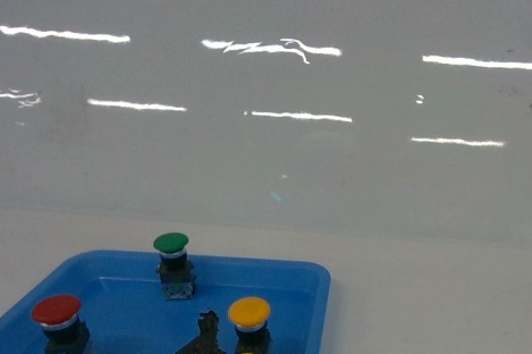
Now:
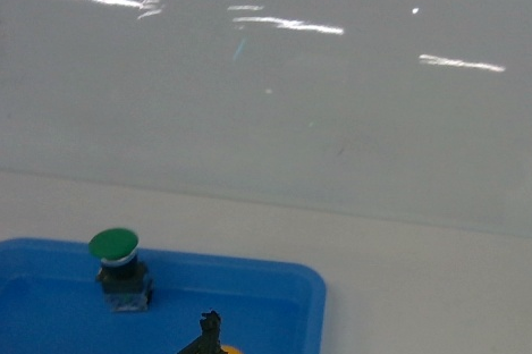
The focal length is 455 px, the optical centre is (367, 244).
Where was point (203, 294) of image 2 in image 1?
[234, 288]
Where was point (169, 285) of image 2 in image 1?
[208, 282]
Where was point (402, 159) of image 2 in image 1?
[390, 188]
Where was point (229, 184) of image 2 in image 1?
[253, 216]
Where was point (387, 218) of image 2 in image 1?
[382, 238]
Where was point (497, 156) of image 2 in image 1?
[467, 181]
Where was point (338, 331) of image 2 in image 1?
[341, 311]
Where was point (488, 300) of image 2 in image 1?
[464, 289]
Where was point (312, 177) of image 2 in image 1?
[319, 207]
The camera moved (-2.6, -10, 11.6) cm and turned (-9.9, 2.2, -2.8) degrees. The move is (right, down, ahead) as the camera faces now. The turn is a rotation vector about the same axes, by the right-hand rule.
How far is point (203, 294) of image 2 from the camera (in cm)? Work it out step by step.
In image 1: (234, 288)
Lens distortion: small
With the camera's turn undone = (234, 288) rotated by (9.9, -2.2, 2.8) degrees = (215, 202)
Parallax in y = 202 - 294 = -92 px
Pixels from centre = 202 - 244 = -42 px
Depth = (focal length * move down - pixels from centre * move ahead) / parallax = (455 * (-10) - (-42) * 11.6) / (-92) = (-4550 - (-487.2)) / (-92) = -4062.8 / (-92) = 44.2 cm
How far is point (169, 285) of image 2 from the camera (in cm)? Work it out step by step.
In image 1: (208, 282)
Lens distortion: small
With the camera's turn undone = (208, 282) rotated by (9.9, -2.2, 2.8) degrees = (188, 195)
Parallax in y = 195 - 285 = -90 px
Pixels from centre = 195 - 244 = -49 px
Depth = (focal length * move down - pixels from centre * move ahead) / parallax = (455 * (-10) - (-49) * 11.6) / (-90) = (-4550 - (-568.4)) / (-90) = -3981.6 / (-90) = 44.2 cm
